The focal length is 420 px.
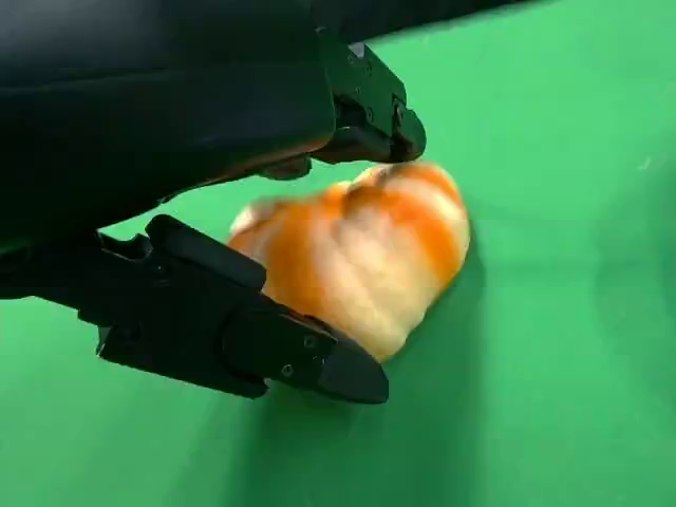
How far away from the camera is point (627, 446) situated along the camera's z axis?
0.10 metres

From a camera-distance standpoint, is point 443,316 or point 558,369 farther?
point 443,316

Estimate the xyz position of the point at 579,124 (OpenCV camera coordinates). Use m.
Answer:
(0.122, -0.068, 0.213)

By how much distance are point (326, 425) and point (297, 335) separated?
2.11 inches

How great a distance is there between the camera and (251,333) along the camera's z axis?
93mm

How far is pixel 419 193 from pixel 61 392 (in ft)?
0.64

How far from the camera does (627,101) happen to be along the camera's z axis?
0.21 meters

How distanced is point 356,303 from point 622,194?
120 mm

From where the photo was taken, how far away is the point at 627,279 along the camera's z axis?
13.6 centimetres

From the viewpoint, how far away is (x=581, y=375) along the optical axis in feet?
0.39

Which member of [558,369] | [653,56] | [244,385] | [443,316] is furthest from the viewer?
[653,56]

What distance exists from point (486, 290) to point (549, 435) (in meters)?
0.06

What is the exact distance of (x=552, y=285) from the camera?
0.14 metres

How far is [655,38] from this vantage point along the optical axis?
0.820 ft

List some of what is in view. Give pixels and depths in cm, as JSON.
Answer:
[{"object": "bread", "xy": [369, 255], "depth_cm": 13.5}]

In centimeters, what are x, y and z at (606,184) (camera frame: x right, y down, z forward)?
(11.0, -3.0, 17.2)

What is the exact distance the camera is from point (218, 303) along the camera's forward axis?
0.09 meters

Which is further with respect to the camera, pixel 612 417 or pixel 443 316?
pixel 443 316
